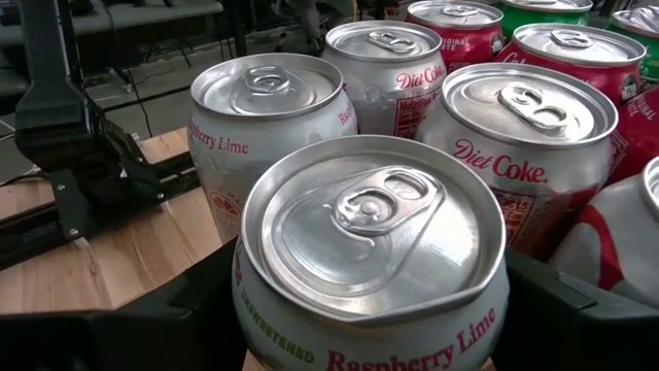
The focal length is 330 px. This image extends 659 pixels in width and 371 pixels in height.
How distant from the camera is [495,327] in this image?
65 mm

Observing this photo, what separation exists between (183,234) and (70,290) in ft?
0.43

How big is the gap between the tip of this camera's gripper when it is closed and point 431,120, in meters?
0.05

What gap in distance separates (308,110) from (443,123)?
45 millimetres

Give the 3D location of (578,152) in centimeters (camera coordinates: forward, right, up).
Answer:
(9.3, 6.8, 1.0)

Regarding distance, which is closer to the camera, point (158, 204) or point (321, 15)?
point (158, 204)

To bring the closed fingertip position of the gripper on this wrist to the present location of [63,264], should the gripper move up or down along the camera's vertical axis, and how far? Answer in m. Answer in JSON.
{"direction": "down", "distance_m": 0.078}

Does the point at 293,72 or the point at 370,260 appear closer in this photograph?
the point at 370,260

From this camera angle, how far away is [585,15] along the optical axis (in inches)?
7.71

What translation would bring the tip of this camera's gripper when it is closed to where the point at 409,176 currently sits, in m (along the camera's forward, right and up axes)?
(-0.032, 0.006, 0.021)

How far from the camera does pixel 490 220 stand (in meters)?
0.07

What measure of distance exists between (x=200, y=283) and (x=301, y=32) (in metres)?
3.54

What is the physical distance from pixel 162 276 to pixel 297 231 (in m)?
0.40

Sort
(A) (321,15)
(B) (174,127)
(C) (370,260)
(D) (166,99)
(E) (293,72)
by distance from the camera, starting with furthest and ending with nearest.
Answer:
(A) (321,15) > (D) (166,99) > (B) (174,127) > (E) (293,72) > (C) (370,260)

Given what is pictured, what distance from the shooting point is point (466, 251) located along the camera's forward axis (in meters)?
0.06

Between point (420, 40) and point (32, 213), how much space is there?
0.55m

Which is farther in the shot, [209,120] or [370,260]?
[209,120]

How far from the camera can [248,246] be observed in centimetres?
6.5

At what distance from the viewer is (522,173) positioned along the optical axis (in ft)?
0.32

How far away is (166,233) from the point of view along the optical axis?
444 mm

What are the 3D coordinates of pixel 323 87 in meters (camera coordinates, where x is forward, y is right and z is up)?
(0.119, -0.005, 0.035)

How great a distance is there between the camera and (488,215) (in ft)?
0.23

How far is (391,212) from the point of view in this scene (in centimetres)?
6.9

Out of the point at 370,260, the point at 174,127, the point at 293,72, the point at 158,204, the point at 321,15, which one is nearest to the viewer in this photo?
the point at 370,260

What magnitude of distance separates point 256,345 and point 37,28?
0.48 meters

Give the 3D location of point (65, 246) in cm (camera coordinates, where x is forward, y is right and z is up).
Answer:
(42.6, -35.1, -7.8)

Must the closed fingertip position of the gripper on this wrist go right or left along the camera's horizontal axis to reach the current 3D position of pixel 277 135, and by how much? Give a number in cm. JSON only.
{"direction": "left", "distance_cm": 2.9}
